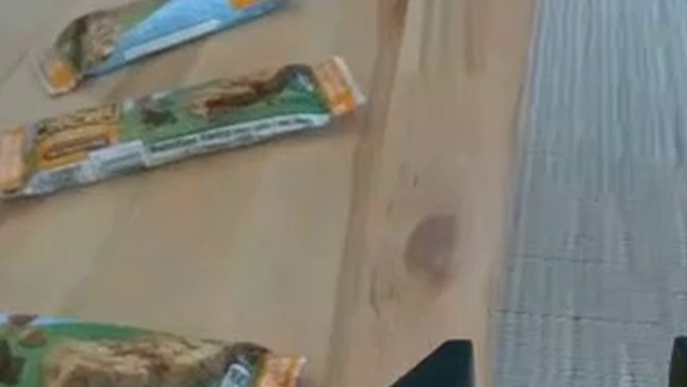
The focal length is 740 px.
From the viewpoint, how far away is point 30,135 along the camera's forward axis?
1.024 ft

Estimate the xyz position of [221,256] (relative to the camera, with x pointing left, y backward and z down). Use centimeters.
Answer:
(3.9, -26.1, 2.1)

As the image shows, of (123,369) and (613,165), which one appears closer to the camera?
(123,369)

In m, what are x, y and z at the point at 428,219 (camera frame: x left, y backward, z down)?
(-0.030, -0.259, 0.009)

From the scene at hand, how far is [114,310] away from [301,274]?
2.31 inches

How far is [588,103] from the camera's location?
297 mm

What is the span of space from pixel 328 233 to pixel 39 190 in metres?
0.110

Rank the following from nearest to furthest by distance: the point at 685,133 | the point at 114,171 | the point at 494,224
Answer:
the point at 494,224, the point at 685,133, the point at 114,171

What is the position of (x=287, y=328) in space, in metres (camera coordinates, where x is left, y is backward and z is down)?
(0.016, -0.233, 0.042)

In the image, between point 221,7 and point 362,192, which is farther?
point 221,7

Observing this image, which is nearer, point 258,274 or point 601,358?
point 601,358

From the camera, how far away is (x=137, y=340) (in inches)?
8.69

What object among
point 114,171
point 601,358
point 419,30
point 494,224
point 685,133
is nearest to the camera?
point 601,358

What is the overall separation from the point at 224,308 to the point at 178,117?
9.2 cm

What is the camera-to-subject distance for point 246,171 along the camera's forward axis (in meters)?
0.294

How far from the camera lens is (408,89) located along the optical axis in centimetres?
32.2

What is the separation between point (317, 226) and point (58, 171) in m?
0.100

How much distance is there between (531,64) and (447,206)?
0.327 ft

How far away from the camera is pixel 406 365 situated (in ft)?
0.701

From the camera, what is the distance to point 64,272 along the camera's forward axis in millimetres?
268

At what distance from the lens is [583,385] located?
0.646ft

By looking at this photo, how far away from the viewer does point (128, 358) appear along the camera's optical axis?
0.707 ft

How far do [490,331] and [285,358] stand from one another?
6.0 cm
